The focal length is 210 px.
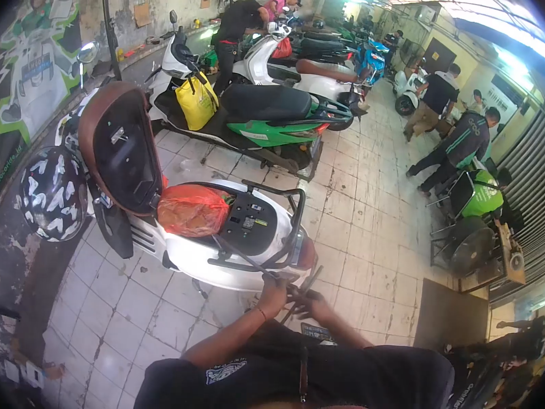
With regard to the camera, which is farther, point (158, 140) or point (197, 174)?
point (158, 140)

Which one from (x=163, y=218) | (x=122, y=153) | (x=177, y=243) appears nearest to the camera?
(x=122, y=153)

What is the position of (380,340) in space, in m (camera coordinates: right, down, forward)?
(0.928, 1.164, 1.340)

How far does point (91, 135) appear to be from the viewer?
392mm

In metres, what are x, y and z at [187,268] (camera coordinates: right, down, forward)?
(-0.391, 0.295, 0.884)

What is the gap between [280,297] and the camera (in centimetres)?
45.7

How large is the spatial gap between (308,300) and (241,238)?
1.297 feet

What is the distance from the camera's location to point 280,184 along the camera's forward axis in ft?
6.229

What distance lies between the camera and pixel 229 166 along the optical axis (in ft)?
6.267

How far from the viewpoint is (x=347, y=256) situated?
1.671 metres

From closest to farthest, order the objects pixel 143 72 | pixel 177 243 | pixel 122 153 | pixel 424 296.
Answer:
pixel 122 153, pixel 177 243, pixel 424 296, pixel 143 72

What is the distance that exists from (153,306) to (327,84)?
2692mm

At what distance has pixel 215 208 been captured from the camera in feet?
2.703

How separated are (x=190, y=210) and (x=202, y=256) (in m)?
0.203

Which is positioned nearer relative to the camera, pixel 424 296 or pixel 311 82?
pixel 424 296

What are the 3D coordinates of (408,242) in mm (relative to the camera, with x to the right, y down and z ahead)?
(1458, 415, 1886)

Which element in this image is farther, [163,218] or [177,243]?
[177,243]

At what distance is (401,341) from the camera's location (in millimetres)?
1315

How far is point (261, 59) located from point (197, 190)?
1846mm

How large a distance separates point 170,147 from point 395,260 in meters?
2.557

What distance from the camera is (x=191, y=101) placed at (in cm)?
142.3

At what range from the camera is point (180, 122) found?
1.607 metres

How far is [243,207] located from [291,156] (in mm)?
996
